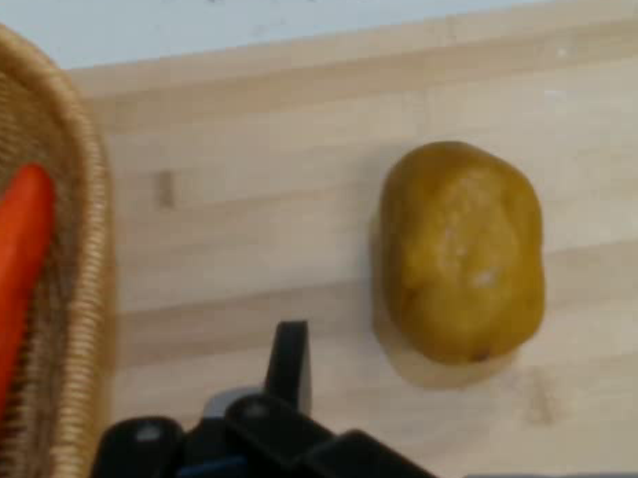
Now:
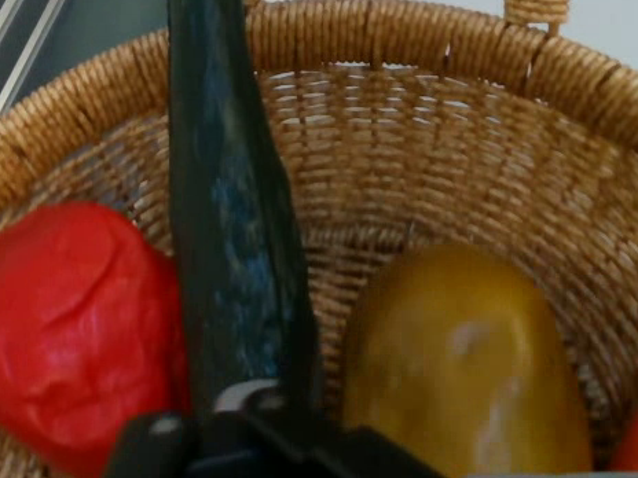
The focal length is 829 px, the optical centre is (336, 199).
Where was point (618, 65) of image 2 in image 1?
out of view
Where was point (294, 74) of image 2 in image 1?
out of view
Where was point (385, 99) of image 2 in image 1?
out of view
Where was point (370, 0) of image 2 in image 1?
out of view
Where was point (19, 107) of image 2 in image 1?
out of view
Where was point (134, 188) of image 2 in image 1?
out of view
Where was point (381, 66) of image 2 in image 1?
out of view
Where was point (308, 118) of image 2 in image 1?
out of view
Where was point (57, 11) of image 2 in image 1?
out of view
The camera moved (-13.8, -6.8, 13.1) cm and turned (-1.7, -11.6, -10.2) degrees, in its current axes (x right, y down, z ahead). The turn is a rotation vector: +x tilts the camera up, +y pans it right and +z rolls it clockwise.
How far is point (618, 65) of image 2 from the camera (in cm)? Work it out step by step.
Match in image 1: out of view, so can't triangulate
Depth ≈ 23.0 cm
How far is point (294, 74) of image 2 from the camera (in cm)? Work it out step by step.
Match in image 1: out of view, so can't triangulate
Depth ≈ 27.4 cm
